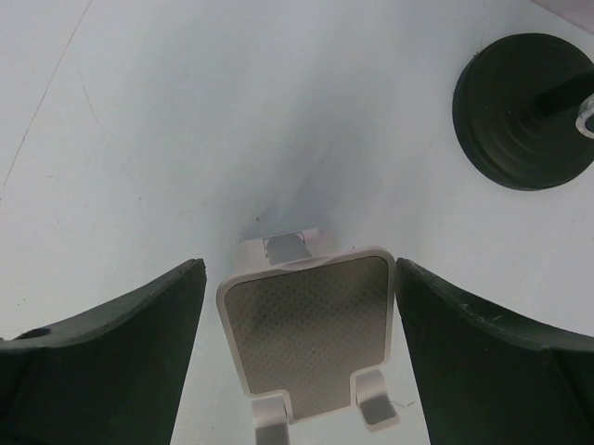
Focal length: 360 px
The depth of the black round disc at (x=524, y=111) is 9.9 inches.
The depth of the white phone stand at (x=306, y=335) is 5.7 inches.
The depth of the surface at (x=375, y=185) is 9.8 inches.
